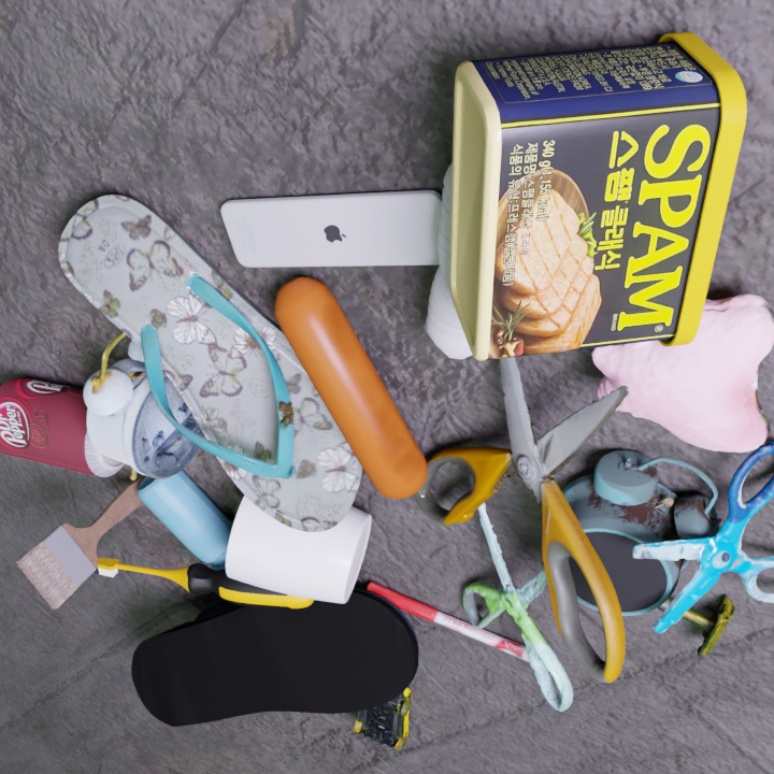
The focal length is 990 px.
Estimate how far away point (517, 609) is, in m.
0.660
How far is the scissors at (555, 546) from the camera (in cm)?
58.8
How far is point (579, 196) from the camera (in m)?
0.412
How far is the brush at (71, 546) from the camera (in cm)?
76.5
